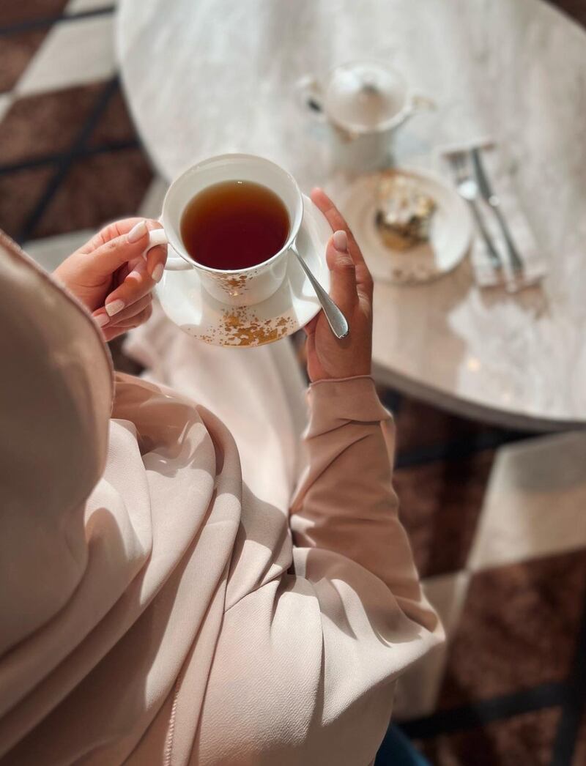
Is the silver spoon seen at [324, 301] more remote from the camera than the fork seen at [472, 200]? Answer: no
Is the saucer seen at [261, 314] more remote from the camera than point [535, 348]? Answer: no
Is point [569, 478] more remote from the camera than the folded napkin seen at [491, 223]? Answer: yes
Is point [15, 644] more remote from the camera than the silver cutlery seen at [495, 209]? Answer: no
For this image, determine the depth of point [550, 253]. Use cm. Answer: 103.3
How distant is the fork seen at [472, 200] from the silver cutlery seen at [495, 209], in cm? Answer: 2.6
